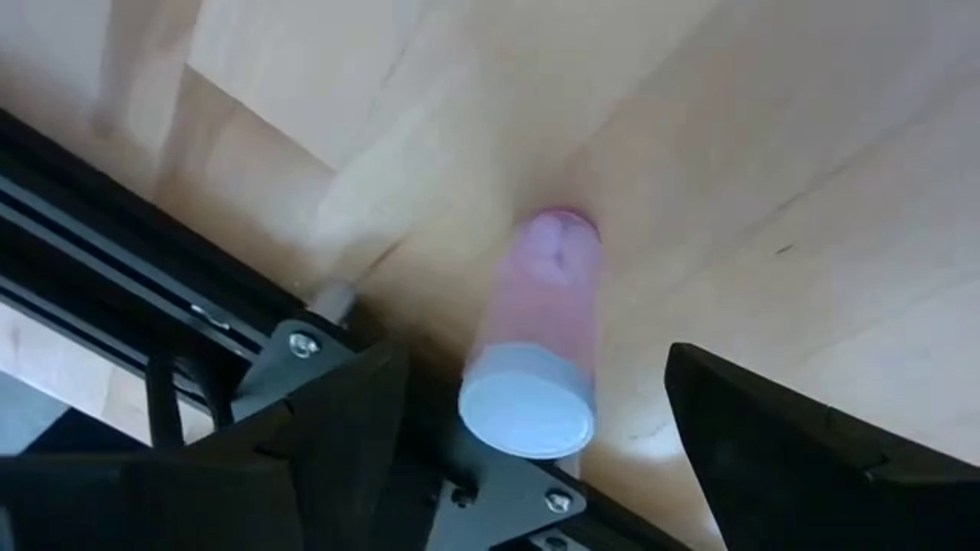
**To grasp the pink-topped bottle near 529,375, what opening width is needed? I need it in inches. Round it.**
1 inch

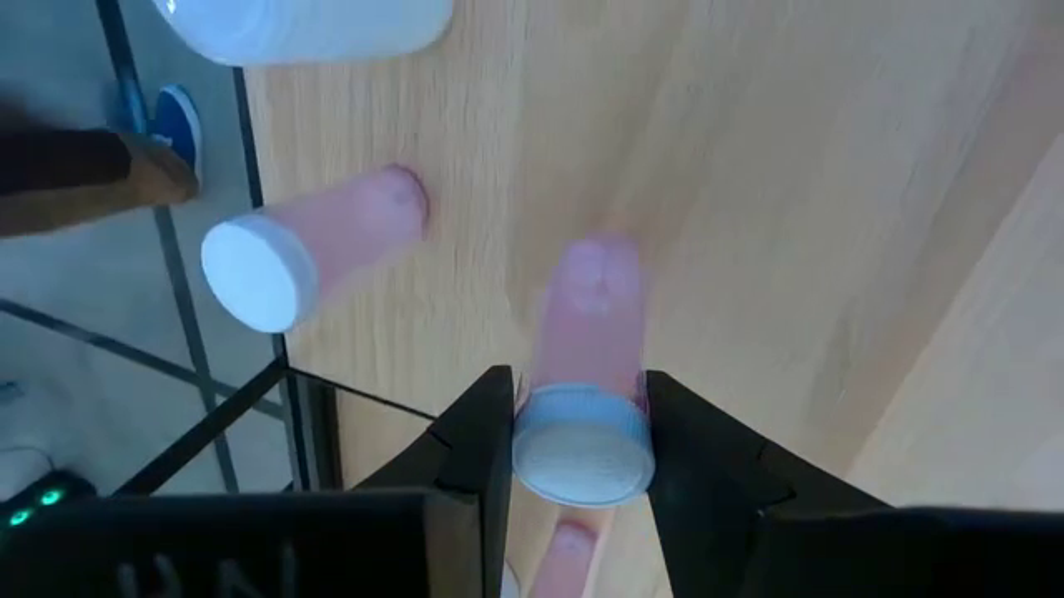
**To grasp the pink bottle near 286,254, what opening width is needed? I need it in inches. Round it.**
1 inch

